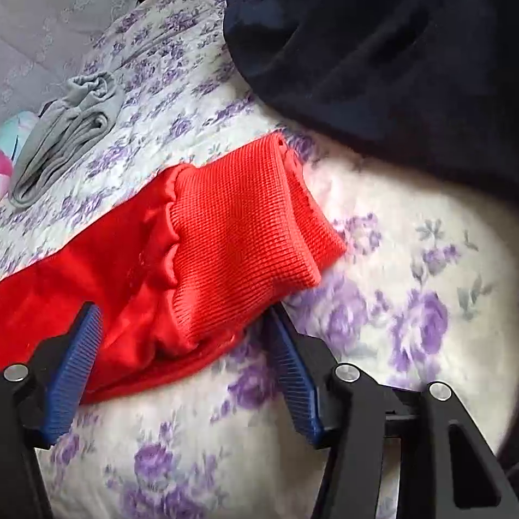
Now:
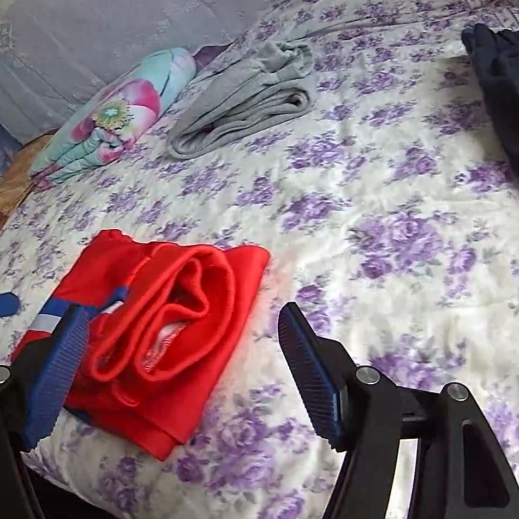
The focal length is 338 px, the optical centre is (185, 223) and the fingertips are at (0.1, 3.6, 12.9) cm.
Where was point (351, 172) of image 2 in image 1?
[129, 162]
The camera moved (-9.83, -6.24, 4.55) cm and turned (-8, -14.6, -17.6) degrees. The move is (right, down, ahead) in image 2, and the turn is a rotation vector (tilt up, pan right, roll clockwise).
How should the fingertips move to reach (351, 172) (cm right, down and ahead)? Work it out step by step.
Match in image 1: (129, 162)
Lens distortion: too large to triangulate
Estimated depth ≈ 27.9 cm
Right of the camera ≈ 15.2 cm
Down from the camera ≈ -4.6 cm
Offset = (right, down, depth) − fingertips = (15.2, -4.6, 27.9) − (0.1, 3.6, 12.9) = (15.1, -8.2, 15.0) cm
Between the fingers? no
